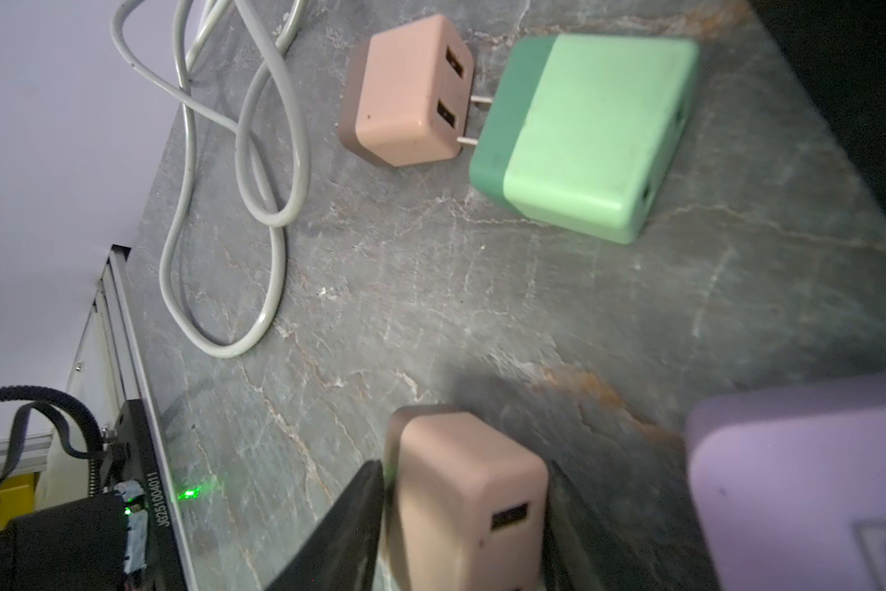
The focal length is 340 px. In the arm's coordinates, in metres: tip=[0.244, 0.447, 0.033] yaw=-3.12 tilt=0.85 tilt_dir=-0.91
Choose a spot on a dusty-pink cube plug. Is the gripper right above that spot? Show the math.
Dusty-pink cube plug: at (467, 507)
Spot straight below the gripper: (453, 480)
Offset right in the image ≈ 0.017 m
Offset up in the image ≈ 0.004 m
Image right, in the arm's axes = (cos(yaw), sin(yaw)) = (cos(-3.12), sin(-3.12)) = (-1.000, -0.022)
Image up, in the arm's axes = (-sin(yaw), cos(yaw)) = (0.022, -1.000)
Move = offset right * image right + offset up * image up = 0.017 * (-1.000, -0.022) + 0.004 * (0.022, -1.000) = (-0.017, -0.004) m
Goal = tip + move = (0.244, 0.447) + (-0.017, -0.004) = (0.227, 0.443) m
Length of the move = sqrt((-0.017)^2 + (-0.004)^2) = 0.017 m
Lined up (within 0.02 m)? 0.017 < 0.02, so yes
